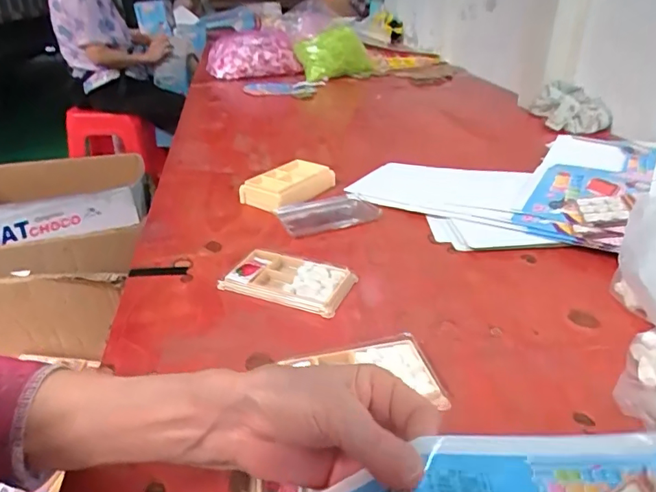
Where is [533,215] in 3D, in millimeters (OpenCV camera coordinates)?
(275, -40, 655)

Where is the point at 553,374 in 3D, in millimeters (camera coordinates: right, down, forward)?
(213, 121, 461)

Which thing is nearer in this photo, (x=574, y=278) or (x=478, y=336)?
(x=478, y=336)

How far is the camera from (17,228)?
144.5 centimetres

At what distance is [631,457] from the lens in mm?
226

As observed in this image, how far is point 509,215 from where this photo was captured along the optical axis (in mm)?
658

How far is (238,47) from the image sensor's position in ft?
5.165

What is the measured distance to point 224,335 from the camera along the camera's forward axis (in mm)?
488

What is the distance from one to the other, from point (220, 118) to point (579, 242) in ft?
2.829

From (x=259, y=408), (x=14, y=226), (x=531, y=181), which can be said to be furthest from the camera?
(x=14, y=226)

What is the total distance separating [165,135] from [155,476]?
7.006 ft

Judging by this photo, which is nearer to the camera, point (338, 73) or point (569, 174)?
point (569, 174)

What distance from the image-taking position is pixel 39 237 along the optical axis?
1449 millimetres

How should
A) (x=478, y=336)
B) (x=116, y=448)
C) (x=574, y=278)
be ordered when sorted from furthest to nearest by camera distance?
(x=574, y=278), (x=478, y=336), (x=116, y=448)

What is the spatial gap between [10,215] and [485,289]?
1438mm

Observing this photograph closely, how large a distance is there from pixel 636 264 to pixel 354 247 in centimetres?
31.5

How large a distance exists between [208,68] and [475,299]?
4.776 ft

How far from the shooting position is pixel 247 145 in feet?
3.385

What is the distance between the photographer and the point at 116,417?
27.8 cm

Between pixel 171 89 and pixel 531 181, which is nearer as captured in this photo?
pixel 531 181

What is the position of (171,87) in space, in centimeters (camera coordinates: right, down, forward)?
(-71.9, -72.8, 224.4)

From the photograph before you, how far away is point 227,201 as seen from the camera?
79.9 centimetres

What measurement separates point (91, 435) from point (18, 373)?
6.8 centimetres
